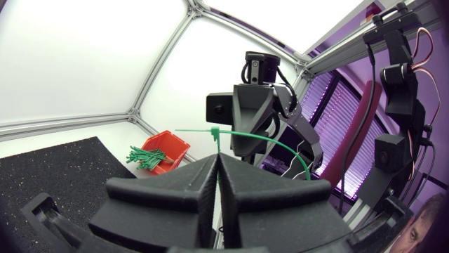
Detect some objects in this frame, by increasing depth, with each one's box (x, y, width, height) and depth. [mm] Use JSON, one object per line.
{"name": "orange plastic bin", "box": [142, 131, 48, 44], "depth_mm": 740}
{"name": "purple window blind", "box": [302, 73, 82, 127], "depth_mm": 2250}

